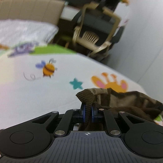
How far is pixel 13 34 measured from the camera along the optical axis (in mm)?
456

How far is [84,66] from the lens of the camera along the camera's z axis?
1.215 ft

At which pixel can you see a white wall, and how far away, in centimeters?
(156, 43), 66.7 centimeters

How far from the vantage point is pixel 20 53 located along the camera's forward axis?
0.940 ft

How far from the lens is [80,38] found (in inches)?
41.86

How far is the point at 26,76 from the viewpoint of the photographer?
0.773 ft

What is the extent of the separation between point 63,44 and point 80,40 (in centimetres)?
54.0

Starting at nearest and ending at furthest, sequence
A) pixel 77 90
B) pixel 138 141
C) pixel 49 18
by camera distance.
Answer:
pixel 138 141 → pixel 77 90 → pixel 49 18

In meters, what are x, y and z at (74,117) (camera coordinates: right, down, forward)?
(-0.008, 0.038, 0.095)

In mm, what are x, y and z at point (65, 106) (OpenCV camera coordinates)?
(-38, 60, 223)

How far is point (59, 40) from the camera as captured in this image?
55.75 inches

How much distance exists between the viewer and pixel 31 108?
182 millimetres

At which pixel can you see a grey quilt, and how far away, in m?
(18, 32), 0.496 m

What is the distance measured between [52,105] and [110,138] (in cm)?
18.4

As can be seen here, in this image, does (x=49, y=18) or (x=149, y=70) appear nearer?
(x=149, y=70)

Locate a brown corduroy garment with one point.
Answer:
(122, 100)

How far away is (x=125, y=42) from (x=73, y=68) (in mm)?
1137

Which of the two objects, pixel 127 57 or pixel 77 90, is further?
pixel 127 57

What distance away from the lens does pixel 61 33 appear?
1307mm

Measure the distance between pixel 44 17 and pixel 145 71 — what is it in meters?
1.295

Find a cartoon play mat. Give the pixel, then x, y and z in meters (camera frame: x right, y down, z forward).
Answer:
(37, 95), at (-0.110, 0.033, 0.212)
